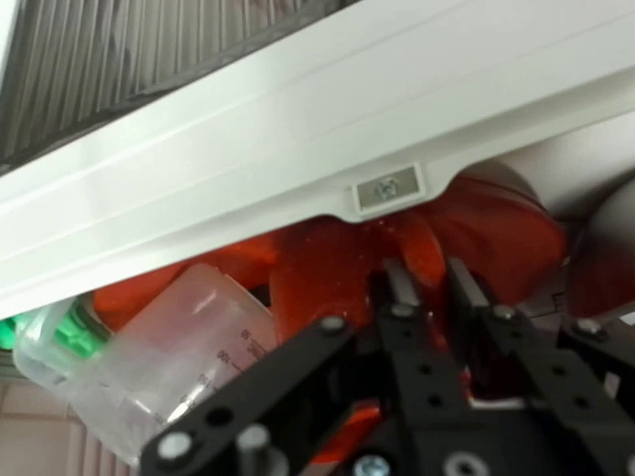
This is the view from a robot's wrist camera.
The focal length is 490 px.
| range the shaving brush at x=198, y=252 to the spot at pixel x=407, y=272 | Shaving brush not found. |
| white sill pixel | x=305, y=133 |
| spatial distance the spot at pixel x=456, y=42 to the spot at pixel x=385, y=36 | 2.4cm. |
